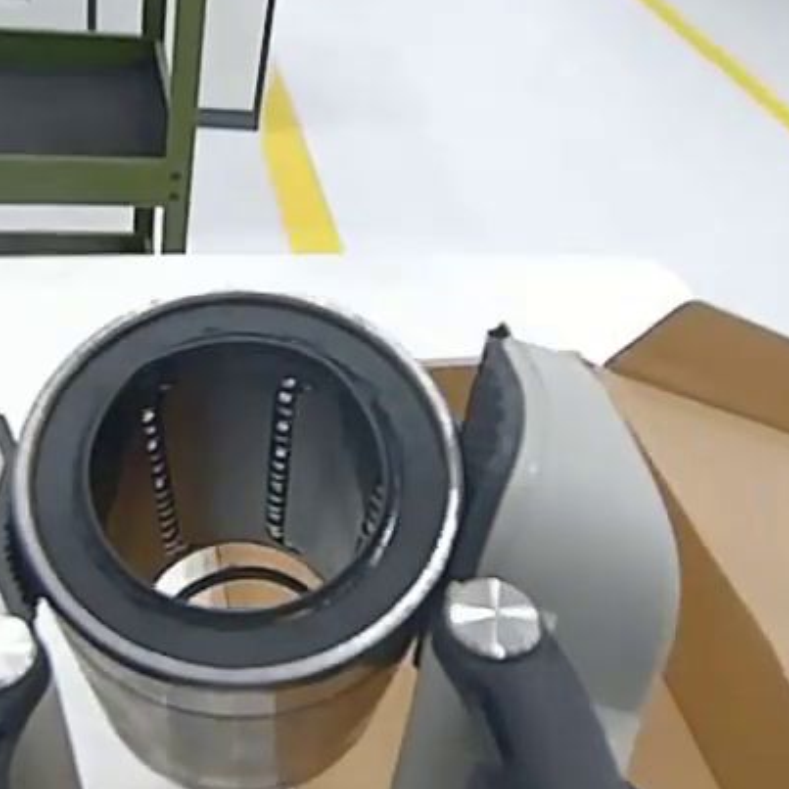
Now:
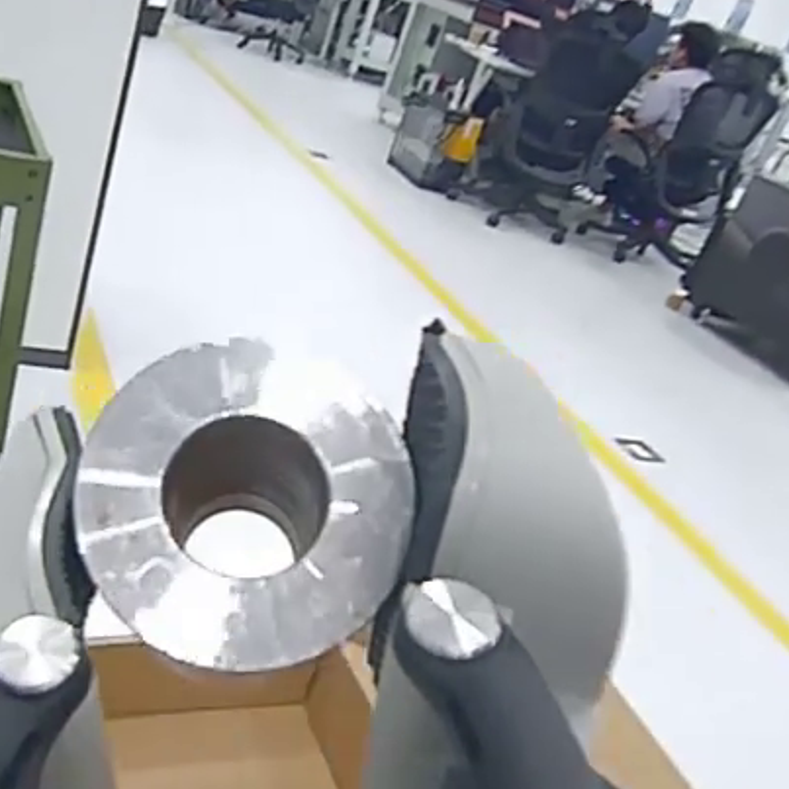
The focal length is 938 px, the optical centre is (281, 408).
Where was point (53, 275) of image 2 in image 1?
[229, 19]
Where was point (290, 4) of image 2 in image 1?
out of view
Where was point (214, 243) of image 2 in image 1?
out of view
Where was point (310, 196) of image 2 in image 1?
out of view
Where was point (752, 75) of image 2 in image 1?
out of view
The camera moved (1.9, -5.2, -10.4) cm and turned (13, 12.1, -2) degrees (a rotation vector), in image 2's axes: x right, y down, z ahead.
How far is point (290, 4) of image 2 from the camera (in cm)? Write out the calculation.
Match in image 1: out of view, so can't triangulate
Depth ≈ 550.6 cm
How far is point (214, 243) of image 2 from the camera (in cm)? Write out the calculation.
Match in image 1: out of view, so can't triangulate
Depth ≈ 293.1 cm
